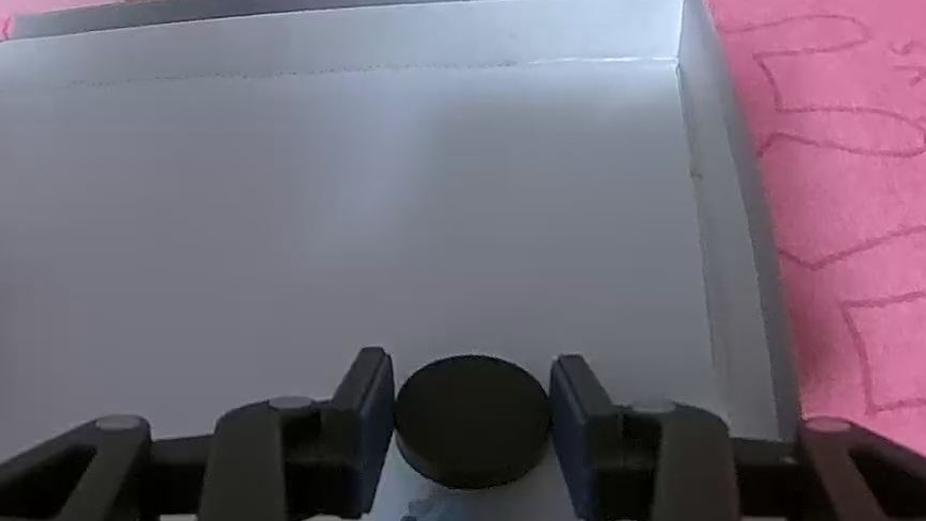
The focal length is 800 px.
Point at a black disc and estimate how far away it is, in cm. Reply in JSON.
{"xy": [472, 423], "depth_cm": 15.9}
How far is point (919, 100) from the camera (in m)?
0.232
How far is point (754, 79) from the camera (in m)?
0.248
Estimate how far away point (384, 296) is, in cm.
19.8
